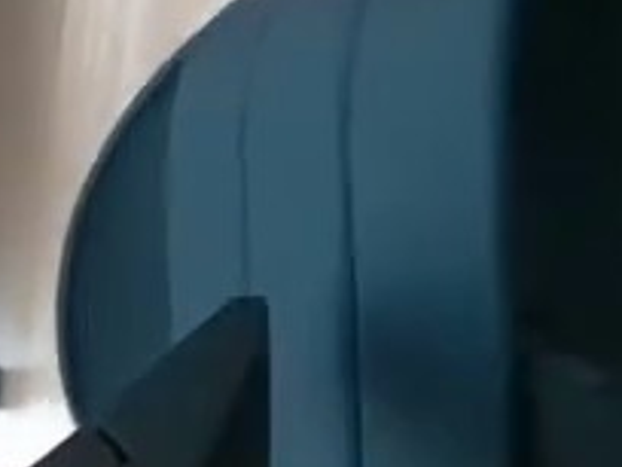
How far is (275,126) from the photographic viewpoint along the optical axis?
0.11 m

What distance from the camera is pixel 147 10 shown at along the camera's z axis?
209 mm

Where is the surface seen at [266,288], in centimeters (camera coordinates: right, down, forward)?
(-0.5, 0.6, 11.2)

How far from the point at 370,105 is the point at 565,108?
0.106ft

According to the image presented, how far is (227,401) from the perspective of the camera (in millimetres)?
80

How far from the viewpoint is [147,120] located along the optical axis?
0.15 meters

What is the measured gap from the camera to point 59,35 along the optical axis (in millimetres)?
227

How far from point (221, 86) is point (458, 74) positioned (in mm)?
39

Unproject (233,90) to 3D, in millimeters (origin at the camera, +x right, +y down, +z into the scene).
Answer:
(-9, -17, 118)

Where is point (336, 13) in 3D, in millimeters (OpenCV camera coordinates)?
(3, -24, 105)

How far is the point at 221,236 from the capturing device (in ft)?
0.39

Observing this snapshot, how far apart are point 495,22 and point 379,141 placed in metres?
0.02

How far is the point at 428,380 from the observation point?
0.09m

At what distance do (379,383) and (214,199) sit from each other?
0.114 feet

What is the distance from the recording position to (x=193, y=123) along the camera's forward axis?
4.98 inches

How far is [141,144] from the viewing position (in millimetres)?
153
